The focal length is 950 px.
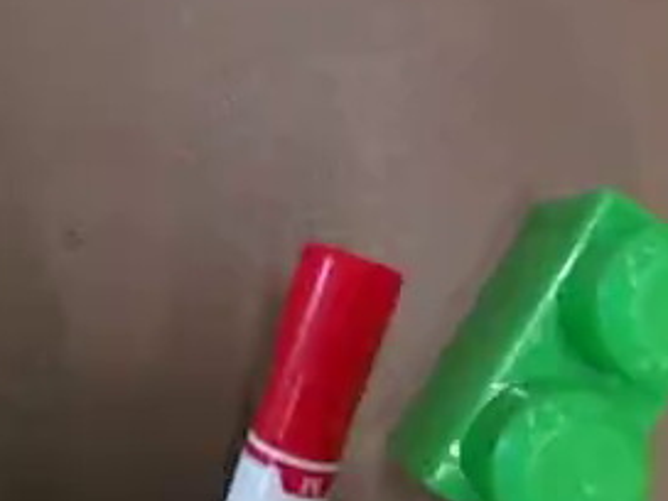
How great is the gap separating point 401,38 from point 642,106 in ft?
0.180

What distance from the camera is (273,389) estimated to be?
148 mm

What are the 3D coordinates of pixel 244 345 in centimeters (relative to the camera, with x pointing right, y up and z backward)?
(-1.9, -2.0, -19.8)

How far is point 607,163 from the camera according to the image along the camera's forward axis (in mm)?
209

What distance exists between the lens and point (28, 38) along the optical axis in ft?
0.636

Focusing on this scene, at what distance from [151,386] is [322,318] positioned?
0.064 meters

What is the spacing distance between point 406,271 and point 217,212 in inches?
1.65

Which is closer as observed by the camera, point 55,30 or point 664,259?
point 664,259

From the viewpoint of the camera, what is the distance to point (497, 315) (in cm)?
18.4

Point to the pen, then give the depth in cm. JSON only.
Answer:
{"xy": [278, 453], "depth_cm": 14.6}

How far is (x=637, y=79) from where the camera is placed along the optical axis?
0.692ft

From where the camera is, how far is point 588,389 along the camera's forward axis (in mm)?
158

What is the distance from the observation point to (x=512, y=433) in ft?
0.499

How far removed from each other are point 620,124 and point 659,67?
0.015 m

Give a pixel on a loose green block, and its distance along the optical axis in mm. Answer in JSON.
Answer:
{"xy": [578, 379], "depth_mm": 162}

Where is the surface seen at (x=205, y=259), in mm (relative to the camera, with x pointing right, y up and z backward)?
(-27, -2, -198)

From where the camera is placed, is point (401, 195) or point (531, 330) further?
point (401, 195)

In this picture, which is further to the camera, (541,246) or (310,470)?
(541,246)

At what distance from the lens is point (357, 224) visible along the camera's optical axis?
20.2 cm
